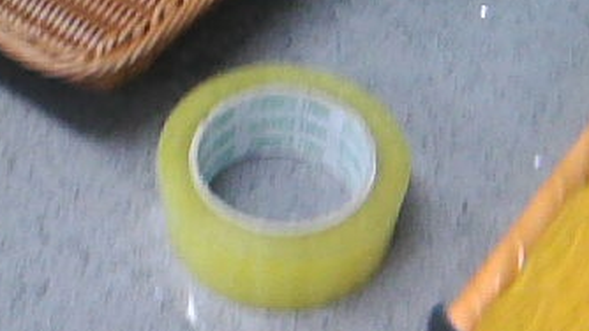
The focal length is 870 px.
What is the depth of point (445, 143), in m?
0.446
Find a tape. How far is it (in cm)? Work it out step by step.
Pixel: (260, 110)
Edges: (159, 186), (406, 186)
Size in the image = 406 - 159 = 247 px
True size ≈ 10.6 cm
Distance from the camera = focal length * true size / size in the image = 870 * 10.6 / 247 = 37.3 cm
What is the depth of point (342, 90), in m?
0.403
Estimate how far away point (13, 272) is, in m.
0.401
